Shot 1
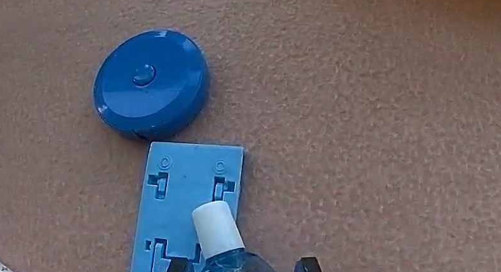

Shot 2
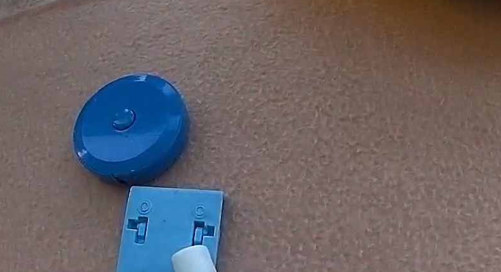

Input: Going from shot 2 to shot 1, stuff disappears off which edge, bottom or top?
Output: top
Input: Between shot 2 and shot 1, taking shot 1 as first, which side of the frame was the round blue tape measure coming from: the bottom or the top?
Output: the top
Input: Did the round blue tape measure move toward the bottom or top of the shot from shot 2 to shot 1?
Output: top
